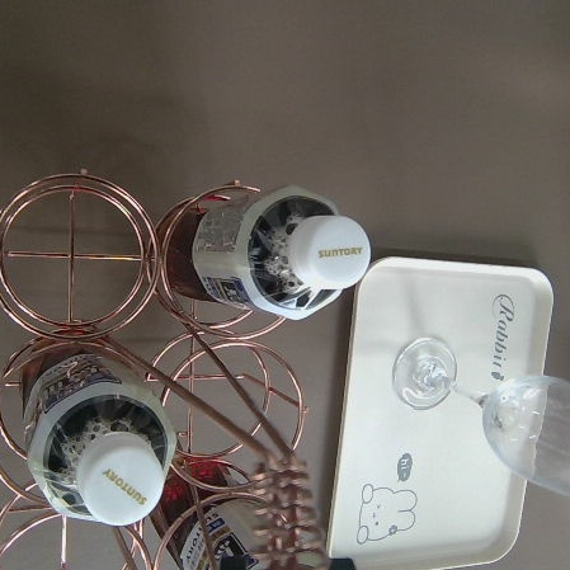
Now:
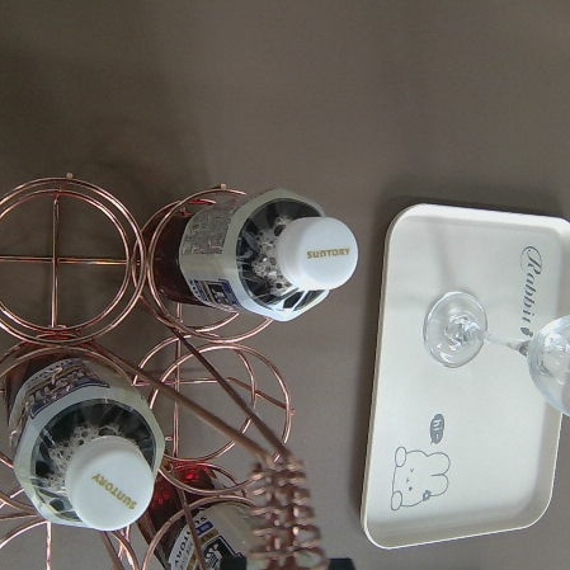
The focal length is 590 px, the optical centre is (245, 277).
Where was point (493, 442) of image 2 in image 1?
[460, 481]
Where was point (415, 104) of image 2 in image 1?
[390, 160]
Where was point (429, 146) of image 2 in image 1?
[403, 200]
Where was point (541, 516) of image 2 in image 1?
[507, 552]
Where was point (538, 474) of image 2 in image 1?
[506, 512]
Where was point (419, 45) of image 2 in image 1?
[395, 103]
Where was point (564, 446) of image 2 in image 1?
[533, 485]
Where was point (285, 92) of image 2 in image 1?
[261, 150]
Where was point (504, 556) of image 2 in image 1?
out of view
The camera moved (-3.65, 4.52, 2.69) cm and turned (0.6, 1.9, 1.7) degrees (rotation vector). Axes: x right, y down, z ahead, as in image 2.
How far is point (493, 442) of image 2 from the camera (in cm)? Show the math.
Match in image 1: (460, 481)
Lens distortion: small
Without the rotation = (460, 481) rotated by (-0.6, -1.9, -1.7) degrees = (445, 479)
Shift in x = 445 - 493 = -48 px
Pixels from centre = 445 - 245 = 200 px
Depth = (focal length * move right - pixels from centre * move ahead) / shift = (590 * (-3.65) - 200 * 2.69) / (-48) = (-2153.5 - 538) / (-48) = -2691.5 / (-48) = 56.1 cm
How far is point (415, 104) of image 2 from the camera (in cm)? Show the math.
Match in image 1: (390, 160)
Lens distortion: small
Without the rotation = (390, 160) rotated by (-0.6, -1.9, -1.7) degrees = (366, 163)
Shift in y = 163 - 104 = 59 px
Pixels from centre = 163 - 277 = -114 px
Depth = (focal length * move down - pixels from centre * move ahead) / shift = (590 * 4.52 - (-114) * 2.69) / 59 = (2666.8 - (-306.66)) / 59 = 2973.46 / 59 = 50.4 cm
